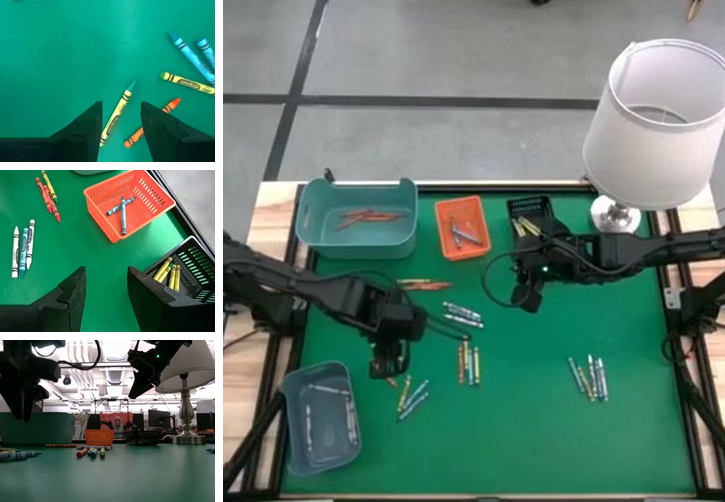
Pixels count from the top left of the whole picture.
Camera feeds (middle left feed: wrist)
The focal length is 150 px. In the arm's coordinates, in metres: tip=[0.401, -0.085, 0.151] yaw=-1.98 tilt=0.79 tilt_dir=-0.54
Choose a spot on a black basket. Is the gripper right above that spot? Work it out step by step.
Black basket: pixel (190, 275)
Going straight down, the gripper lands at: (90, 297)
Offset right in the image ~ 0.203 m
Offset up in the image ~ 0.044 m
Image right, in the arm's axes = (cos(yaw), sin(yaw)) = (cos(-1.98), sin(-1.98)) = (-0.398, -0.917)
Image up, in the arm's axes = (-sin(yaw), cos(yaw)) = (0.917, -0.398)
Move = offset right * image right + offset up * image up = 0.203 * (-0.398, -0.917) + 0.044 * (0.917, -0.398) = (-0.040, -0.204) m
Goal = tip + move = (0.401, -0.085) + (-0.040, -0.204) = (0.361, -0.289) m
Distance to move = sqrt((-0.040)**2 + (-0.204)**2) = 0.208 m
Lined up (within 0.02 m)? 0.208 >= 0.02, so no
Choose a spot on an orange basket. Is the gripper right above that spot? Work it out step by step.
Orange basket: pixel (138, 214)
Going straight down, the gripper lands at: (90, 297)
Offset right in the image ~ 0.103 m
Offset up in the image ~ 0.179 m
Image right, in the arm's axes = (cos(yaw), sin(yaw)) = (cos(-1.98), sin(-1.98)) = (-0.398, -0.917)
Image up, in the arm's axes = (-sin(yaw), cos(yaw)) = (0.917, -0.398)
Move = offset right * image right + offset up * image up = 0.103 * (-0.398, -0.917) + 0.179 * (0.917, -0.398) = (0.123, -0.166) m
Goal = tip + move = (0.401, -0.085) + (0.123, -0.166) = (0.524, -0.251) m
Distance to move = sqrt(0.123**2 + (-0.166)**2) = 0.207 m
Lined up (within 0.02 m)? 0.207 >= 0.02, so no
